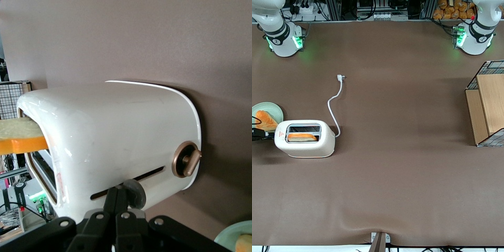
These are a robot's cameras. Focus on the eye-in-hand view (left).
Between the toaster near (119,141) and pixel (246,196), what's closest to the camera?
toaster near (119,141)
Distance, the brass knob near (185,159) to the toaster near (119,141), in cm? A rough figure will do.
8
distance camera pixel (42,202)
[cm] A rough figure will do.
106
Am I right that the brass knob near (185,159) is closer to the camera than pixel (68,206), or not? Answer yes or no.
no
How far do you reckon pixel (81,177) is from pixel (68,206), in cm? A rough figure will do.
3
